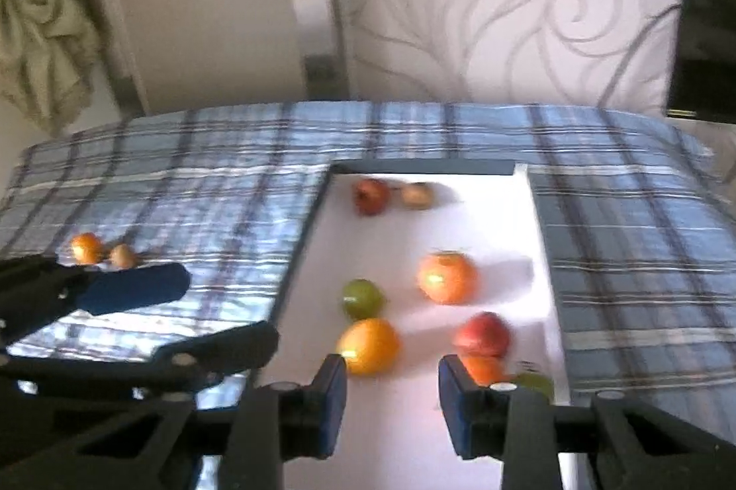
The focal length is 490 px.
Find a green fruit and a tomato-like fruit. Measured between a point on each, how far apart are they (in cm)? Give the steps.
Green fruit: at (362, 298), depth ≈ 32.7 cm
Tomato-like fruit: at (447, 277), depth ≈ 32.6 cm
Gap across the image ≈ 5.8 cm
Depth gap = 32.7 − 32.6 = 0.1 cm
Total distance = √(gap across the image² + depth gap²) = √(5.8² + 0.1²) = 5.8 cm
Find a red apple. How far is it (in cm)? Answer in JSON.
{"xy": [481, 334], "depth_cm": 28.1}
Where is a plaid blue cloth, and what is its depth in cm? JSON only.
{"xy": [648, 250], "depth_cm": 37.3}
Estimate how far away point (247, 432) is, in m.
0.074
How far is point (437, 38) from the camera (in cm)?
66.2
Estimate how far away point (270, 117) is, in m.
0.571
